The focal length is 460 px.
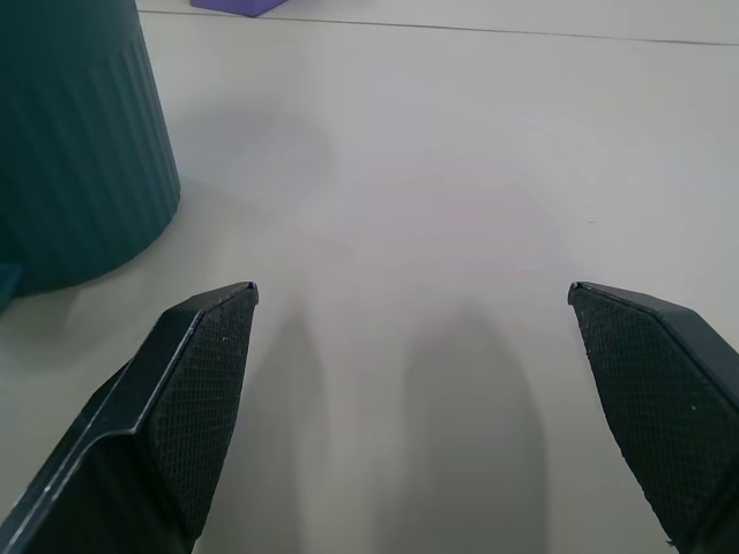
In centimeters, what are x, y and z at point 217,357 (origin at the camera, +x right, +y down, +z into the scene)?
(-2.5, 1.4, 7.6)

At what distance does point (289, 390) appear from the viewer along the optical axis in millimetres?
108

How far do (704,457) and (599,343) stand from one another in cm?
3.0

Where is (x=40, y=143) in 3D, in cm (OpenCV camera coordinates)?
(-6.6, -2.7, 9.3)

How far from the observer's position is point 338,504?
0.302 ft

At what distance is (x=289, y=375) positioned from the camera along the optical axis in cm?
11.1

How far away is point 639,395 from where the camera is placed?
0.074m

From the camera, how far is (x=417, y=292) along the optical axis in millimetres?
131

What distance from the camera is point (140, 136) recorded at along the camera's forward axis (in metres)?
0.114

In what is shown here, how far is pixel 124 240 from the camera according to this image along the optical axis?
0.403 feet

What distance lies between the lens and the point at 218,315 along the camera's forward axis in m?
0.079

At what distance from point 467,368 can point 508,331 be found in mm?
17

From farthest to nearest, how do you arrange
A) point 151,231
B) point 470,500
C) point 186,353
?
point 151,231 > point 470,500 > point 186,353

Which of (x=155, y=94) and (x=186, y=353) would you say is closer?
(x=186, y=353)

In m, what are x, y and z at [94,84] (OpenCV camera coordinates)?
(-0.057, -0.041, 0.095)

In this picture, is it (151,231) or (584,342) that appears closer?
(584,342)

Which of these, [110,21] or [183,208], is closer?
[110,21]

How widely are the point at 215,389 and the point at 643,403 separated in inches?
2.75

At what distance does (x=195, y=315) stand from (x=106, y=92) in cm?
6.1

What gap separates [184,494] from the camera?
63 mm

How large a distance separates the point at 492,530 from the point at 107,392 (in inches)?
2.91

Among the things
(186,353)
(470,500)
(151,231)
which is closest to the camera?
(186,353)
